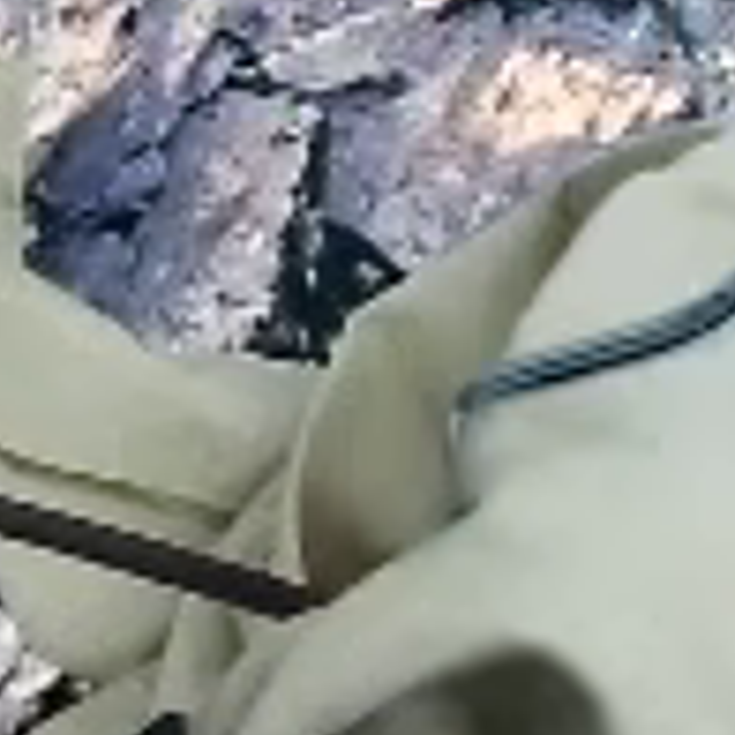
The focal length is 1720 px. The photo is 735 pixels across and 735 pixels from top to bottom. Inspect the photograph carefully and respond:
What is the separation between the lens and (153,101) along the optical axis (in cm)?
49.7

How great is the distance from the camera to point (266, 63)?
0.500 meters

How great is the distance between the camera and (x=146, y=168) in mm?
491

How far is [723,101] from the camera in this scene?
493mm

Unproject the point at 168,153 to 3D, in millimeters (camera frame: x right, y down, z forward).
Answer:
(-56, -60, 493)

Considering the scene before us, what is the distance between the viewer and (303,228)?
486 mm

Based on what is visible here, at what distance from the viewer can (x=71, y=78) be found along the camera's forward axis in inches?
19.65

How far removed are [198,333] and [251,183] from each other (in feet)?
0.150

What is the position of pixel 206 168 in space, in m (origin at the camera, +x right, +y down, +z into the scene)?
(-0.046, -0.056, 0.491)

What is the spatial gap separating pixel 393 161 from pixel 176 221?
6.3cm

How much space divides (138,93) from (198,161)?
27 mm

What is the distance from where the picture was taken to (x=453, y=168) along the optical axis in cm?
49.0

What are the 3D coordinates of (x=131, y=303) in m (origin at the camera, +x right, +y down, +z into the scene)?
(-0.066, -0.018, 0.480)

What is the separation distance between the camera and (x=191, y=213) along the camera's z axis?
487 mm

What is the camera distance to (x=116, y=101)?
19.57 inches
